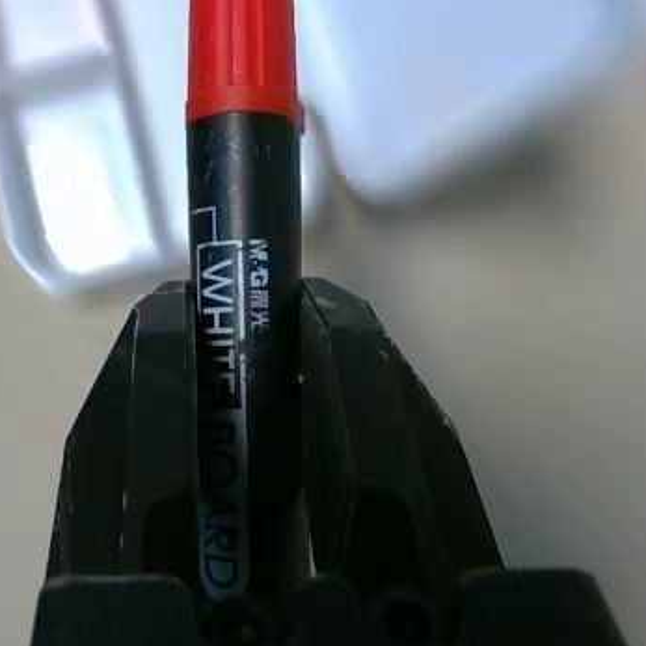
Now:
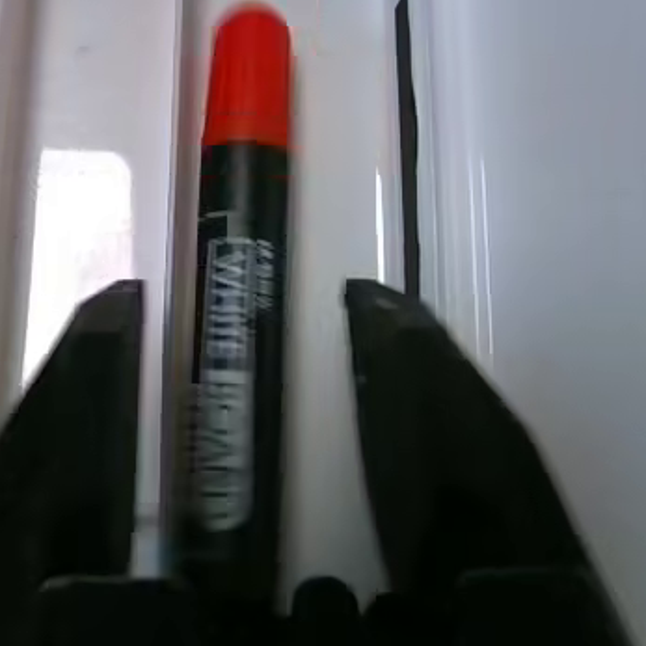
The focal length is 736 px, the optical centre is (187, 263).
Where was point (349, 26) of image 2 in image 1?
out of view
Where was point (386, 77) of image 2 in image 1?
out of view
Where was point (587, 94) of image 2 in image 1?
out of view
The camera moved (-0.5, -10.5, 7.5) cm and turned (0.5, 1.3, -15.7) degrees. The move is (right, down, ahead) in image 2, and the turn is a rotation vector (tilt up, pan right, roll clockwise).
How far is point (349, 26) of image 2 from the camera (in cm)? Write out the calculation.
Same point in image 1: out of view, so can't triangulate
Estimated depth ≈ 15.6 cm
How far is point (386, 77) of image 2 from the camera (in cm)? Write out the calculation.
Same point in image 1: out of view, so can't triangulate
Estimated depth ≈ 15.3 cm
